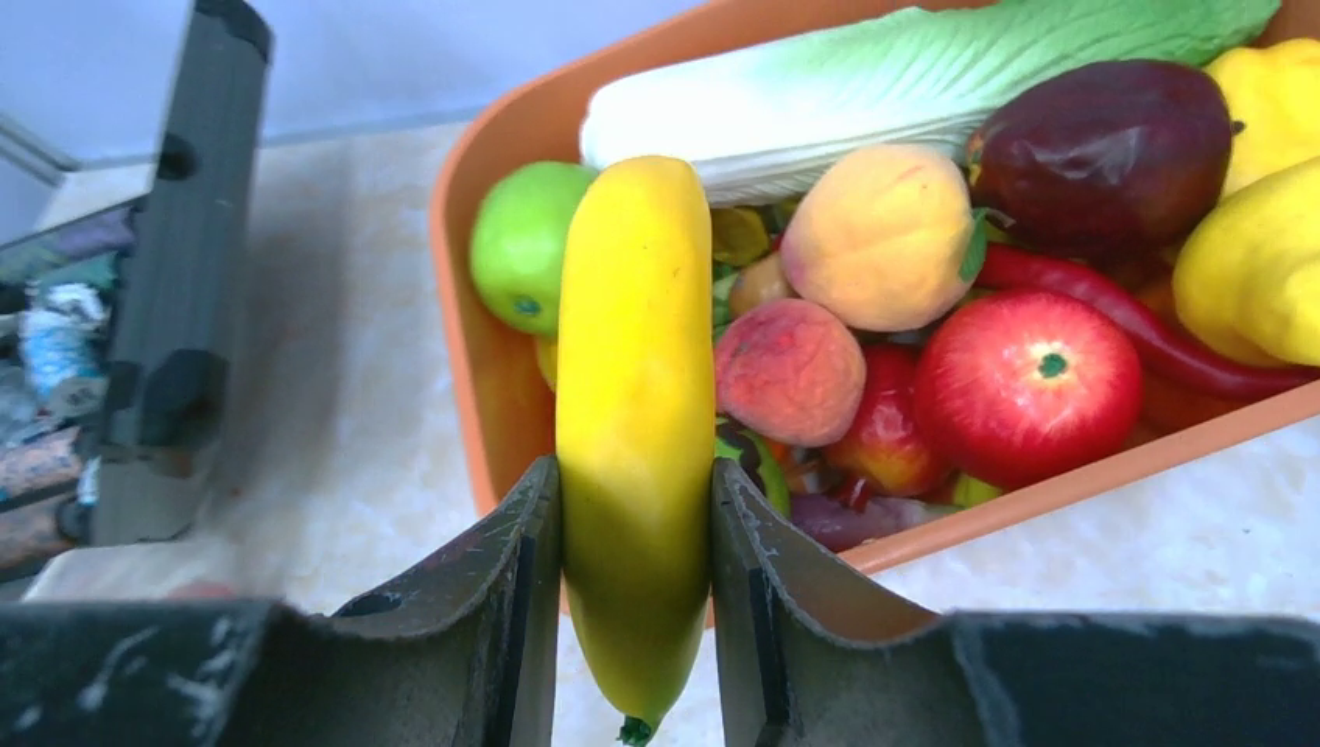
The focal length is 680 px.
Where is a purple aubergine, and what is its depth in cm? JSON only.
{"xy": [1098, 156], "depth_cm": 23.9}
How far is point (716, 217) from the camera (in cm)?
37.8
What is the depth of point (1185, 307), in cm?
24.2
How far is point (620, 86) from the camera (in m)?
0.33
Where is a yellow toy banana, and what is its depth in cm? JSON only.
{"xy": [634, 396], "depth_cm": 13.4}
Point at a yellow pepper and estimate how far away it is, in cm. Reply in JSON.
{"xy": [1249, 257], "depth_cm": 21.5}
